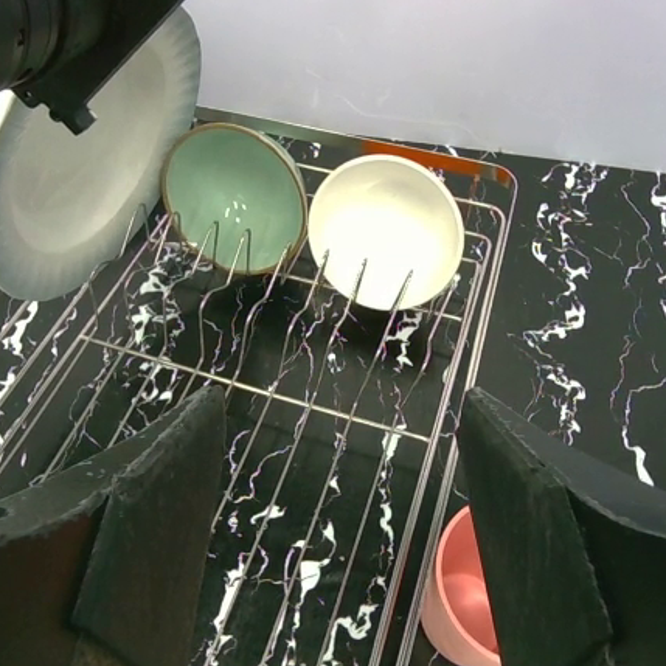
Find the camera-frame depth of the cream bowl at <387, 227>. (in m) 0.459 m
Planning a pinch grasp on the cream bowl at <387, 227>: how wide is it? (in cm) 11.5 cm
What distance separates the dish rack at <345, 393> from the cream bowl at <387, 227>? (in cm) 13.0 cm
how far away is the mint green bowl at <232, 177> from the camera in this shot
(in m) 0.480 m
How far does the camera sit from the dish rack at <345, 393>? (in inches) 18.4 in
